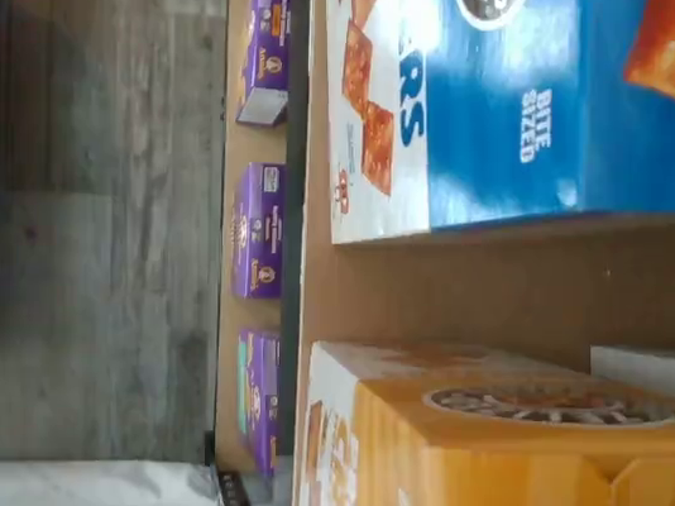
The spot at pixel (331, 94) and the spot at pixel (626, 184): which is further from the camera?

spot at pixel (331, 94)

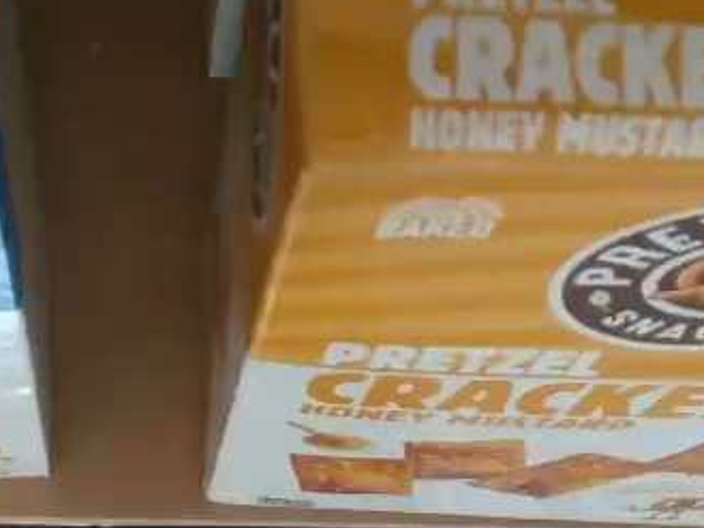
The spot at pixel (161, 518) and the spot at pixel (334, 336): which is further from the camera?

spot at pixel (161, 518)

